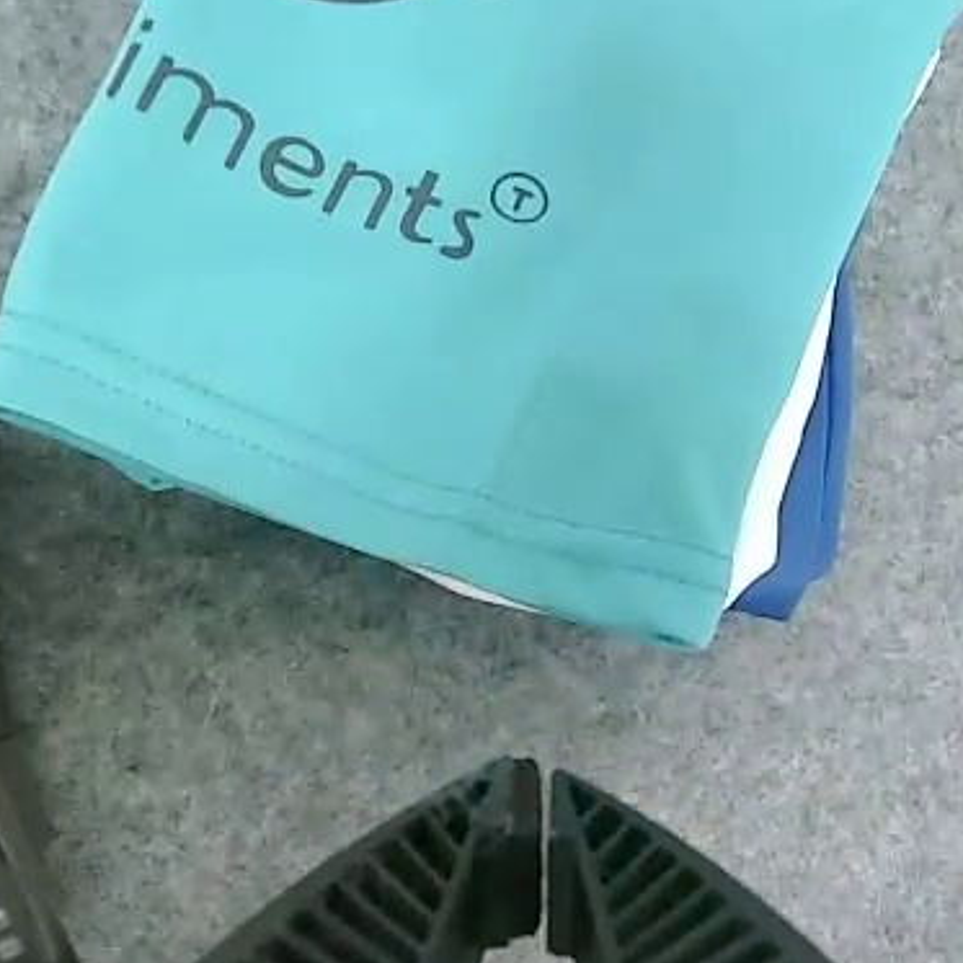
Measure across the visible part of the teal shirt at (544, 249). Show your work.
Physical span: about 16.9 cm
Edges: (72, 137), (853, 323)
Span in the image = sqrt((853 - 72)^2 + (323 - 137)^2) = 803 px
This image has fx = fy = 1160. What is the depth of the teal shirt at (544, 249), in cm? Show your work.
Distance from the camera = focal length * physical span / span in the image = 1160 * 16.9 / 803 = 24.4 cm
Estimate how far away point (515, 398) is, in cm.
22.2
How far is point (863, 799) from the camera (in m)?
0.298
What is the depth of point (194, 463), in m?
0.212
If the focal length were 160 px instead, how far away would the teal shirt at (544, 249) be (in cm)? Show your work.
Distance from the camera = focal length * physical span / span in the image = 160 * 16.9 / 803 = 3.4 cm
